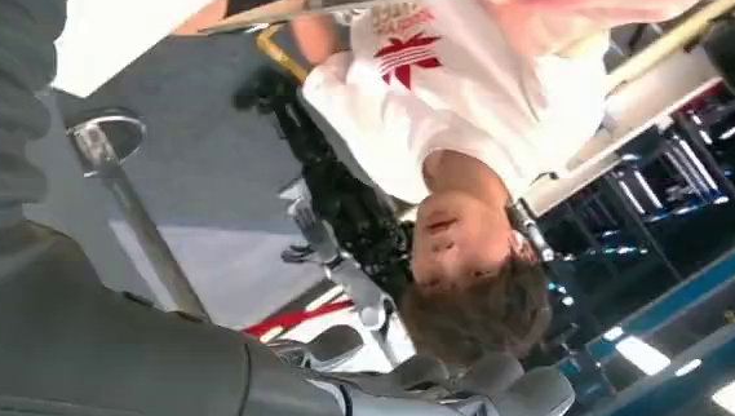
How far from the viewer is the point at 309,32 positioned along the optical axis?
961 mm

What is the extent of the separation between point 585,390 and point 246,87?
337.7 cm

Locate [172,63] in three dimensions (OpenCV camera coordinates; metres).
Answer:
(-0.685, -0.511, 2.079)

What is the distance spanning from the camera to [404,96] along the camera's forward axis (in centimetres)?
85.1

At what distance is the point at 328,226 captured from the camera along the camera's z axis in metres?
2.068

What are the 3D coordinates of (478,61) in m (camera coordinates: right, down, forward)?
(0.157, -0.205, 0.774)

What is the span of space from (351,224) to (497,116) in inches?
54.30

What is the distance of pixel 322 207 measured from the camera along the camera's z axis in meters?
2.108

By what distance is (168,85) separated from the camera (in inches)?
85.03

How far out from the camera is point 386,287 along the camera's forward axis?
2029mm

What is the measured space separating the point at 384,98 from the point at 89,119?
1.563 m

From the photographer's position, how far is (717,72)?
2685 mm

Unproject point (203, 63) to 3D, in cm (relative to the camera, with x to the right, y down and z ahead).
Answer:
(-59.6, -52.9, 214.5)

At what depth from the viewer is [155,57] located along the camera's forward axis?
2.019 meters

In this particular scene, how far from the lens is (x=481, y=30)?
764 mm
